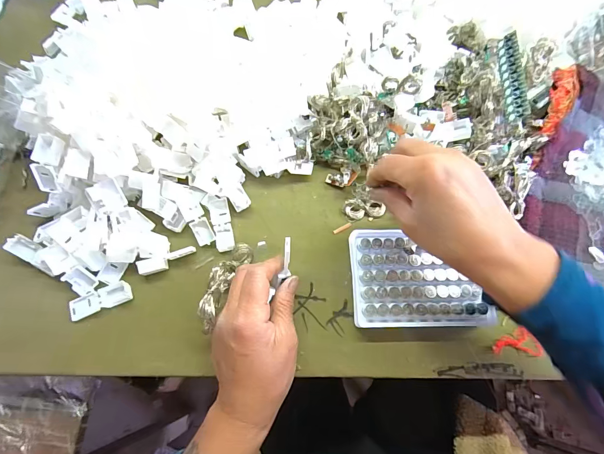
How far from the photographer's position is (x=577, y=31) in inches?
16.53

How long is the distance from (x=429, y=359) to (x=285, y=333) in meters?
0.145

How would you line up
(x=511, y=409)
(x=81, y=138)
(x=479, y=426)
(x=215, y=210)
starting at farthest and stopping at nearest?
(x=511, y=409) > (x=479, y=426) > (x=215, y=210) > (x=81, y=138)

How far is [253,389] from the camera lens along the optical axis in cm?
25.9

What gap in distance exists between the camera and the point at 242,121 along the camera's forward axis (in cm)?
36.4

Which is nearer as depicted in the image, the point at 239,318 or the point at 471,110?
the point at 239,318

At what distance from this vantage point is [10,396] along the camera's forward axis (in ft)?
1.060

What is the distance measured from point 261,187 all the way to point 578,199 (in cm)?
34.3

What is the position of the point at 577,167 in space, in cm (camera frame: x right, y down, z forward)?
(30.8, -6.6, 38.0)

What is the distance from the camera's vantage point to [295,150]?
0.368 meters

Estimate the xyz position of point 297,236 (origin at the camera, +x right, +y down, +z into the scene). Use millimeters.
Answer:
(-5, 10, 354)

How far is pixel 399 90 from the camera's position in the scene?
35.7 cm

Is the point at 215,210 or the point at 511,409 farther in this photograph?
the point at 511,409

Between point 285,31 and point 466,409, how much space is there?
0.539 meters

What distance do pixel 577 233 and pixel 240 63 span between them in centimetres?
41.5

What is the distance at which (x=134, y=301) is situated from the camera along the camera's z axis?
1.064ft

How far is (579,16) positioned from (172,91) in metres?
0.495

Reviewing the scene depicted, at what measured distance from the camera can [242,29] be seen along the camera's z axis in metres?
0.440

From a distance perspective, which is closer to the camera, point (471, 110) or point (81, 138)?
point (81, 138)

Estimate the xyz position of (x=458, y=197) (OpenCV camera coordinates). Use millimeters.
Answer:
(105, -20, 227)

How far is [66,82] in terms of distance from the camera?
0.327 m

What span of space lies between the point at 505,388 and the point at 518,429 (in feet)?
0.362

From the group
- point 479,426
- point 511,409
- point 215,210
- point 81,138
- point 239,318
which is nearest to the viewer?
point 239,318
